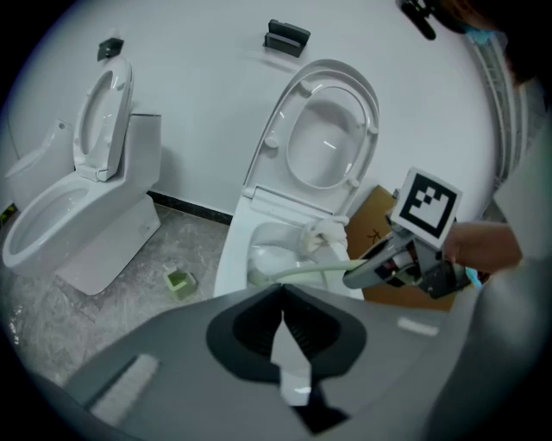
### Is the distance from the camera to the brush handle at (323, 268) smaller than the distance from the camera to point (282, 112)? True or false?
true

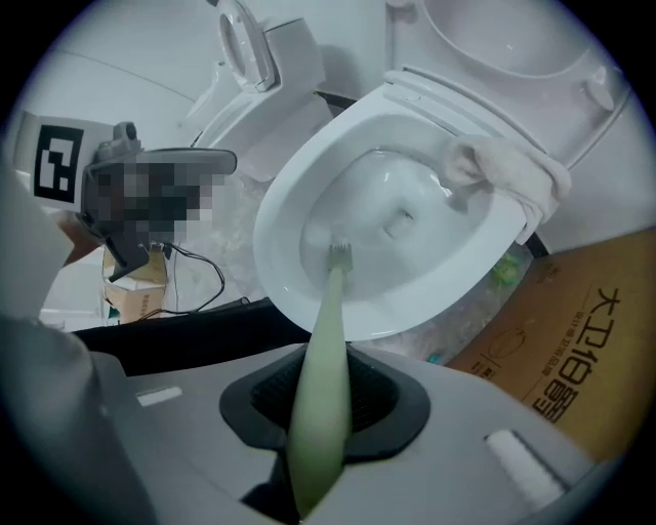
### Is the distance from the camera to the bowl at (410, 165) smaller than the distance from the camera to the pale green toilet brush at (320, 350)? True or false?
false

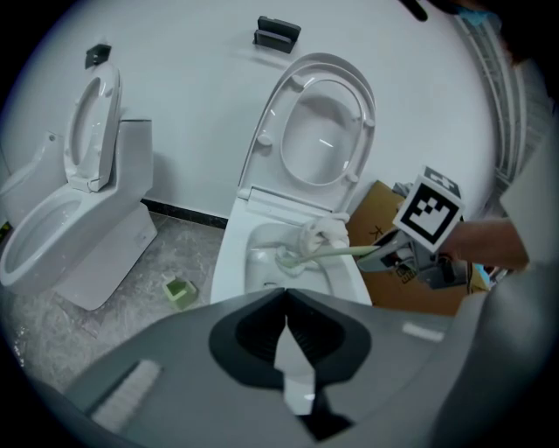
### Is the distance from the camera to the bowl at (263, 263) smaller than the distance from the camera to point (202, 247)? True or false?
true

